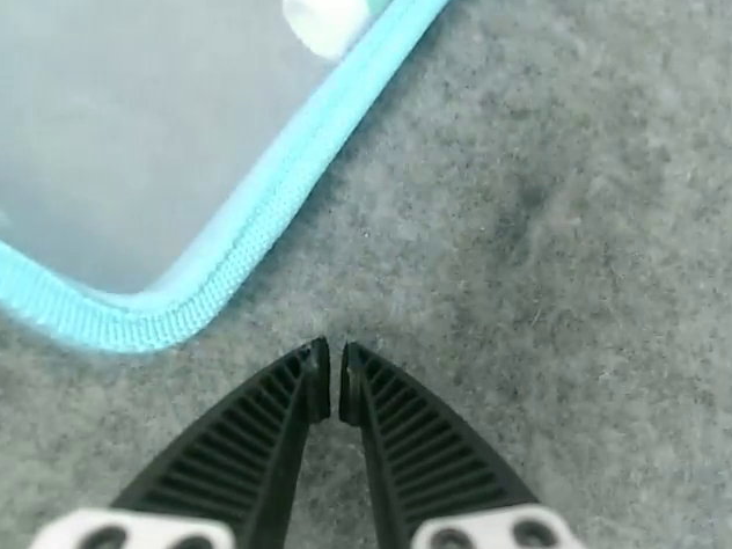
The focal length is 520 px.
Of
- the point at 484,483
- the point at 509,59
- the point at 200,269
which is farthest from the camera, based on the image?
the point at 509,59

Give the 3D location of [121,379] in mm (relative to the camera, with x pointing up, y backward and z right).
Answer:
(-26, -129, -60)

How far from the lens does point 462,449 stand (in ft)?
0.31

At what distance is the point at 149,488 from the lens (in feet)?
0.27

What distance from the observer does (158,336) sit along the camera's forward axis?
0.13 m

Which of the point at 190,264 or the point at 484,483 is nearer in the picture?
the point at 484,483

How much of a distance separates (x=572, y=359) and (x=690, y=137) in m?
0.08

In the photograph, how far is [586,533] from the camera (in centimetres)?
14.9

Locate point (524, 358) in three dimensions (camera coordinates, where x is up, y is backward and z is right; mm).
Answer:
(-24, -150, 46)

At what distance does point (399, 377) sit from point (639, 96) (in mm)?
124

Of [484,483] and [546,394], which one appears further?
[546,394]

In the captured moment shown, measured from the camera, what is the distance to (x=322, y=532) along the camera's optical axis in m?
0.13

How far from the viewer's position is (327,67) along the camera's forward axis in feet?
0.48

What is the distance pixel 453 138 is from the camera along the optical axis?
0.500ft

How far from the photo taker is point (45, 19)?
0.13 m

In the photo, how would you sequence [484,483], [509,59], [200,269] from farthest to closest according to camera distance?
[509,59]
[200,269]
[484,483]

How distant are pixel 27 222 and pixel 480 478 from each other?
0.390 feet

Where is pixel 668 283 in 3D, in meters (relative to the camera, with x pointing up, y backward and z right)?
(-0.003, -0.161, 0.094)

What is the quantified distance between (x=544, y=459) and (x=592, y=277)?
0.181 ft

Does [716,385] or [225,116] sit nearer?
[225,116]

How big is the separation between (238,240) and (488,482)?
0.08 m

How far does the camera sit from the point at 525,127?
0.516ft

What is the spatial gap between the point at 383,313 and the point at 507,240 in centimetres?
4.3
